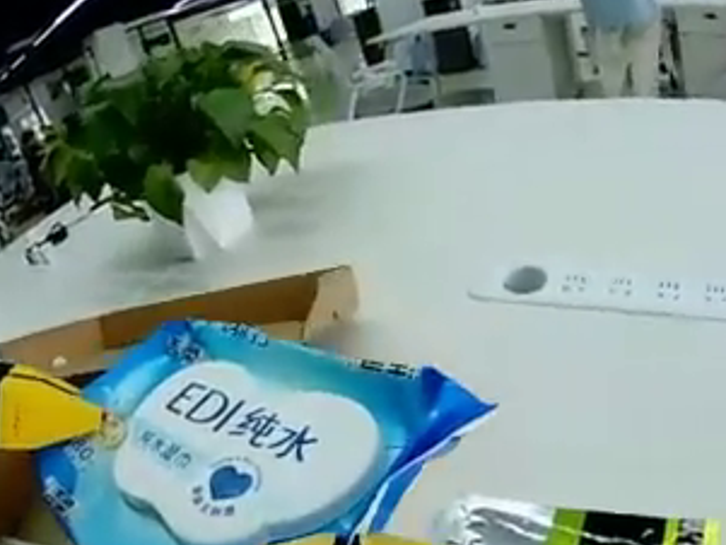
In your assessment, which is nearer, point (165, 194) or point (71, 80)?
point (165, 194)

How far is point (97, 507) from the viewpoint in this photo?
14.8cm

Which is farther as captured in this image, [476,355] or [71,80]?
[71,80]

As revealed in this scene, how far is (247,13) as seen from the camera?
559.2 centimetres

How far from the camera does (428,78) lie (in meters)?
4.406

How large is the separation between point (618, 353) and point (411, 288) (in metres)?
0.207

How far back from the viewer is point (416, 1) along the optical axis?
4900mm

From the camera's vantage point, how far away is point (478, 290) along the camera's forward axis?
0.441m

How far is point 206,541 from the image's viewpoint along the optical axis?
0.127 meters

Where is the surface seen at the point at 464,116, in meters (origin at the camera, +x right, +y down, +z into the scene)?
(0.189, -0.292, 0.909)

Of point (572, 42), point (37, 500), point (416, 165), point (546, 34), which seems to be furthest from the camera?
point (572, 42)

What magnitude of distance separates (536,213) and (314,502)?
1.512 feet

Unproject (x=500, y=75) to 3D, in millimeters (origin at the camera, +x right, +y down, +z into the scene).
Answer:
(839, -1212, 2878)

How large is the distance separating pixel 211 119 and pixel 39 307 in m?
0.524

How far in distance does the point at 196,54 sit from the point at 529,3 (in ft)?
10.006

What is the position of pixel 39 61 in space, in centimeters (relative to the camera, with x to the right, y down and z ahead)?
(-401.9, -276.4, 508.6)

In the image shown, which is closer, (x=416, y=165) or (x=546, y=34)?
(x=416, y=165)

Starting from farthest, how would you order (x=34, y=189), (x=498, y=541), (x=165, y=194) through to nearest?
(x=34, y=189) → (x=165, y=194) → (x=498, y=541)

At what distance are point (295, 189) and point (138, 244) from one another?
307mm

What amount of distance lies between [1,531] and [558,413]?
0.449m

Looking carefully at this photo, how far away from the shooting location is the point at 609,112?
0.740 meters

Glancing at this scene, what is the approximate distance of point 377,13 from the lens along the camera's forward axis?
520.2cm

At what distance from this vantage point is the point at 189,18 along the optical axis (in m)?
5.568
